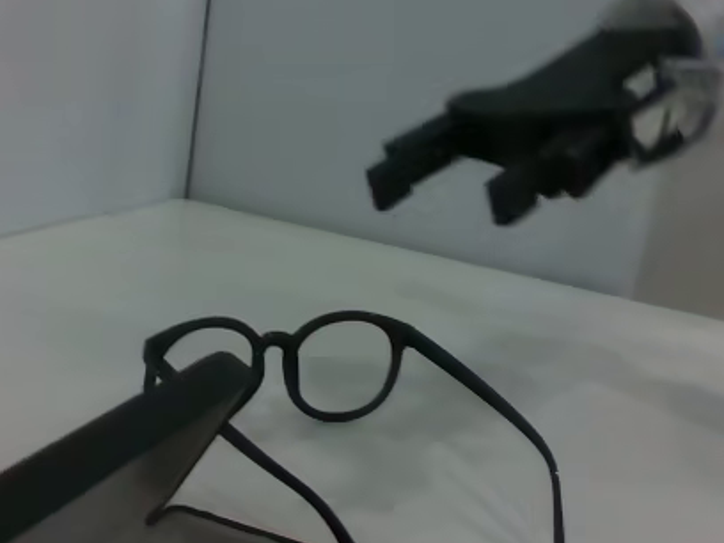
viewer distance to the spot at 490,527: 44.6 cm
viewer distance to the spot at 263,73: 94.1 cm
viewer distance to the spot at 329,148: 93.5 cm
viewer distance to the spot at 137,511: 33.4 cm
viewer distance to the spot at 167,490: 35.2 cm
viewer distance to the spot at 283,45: 93.0 cm
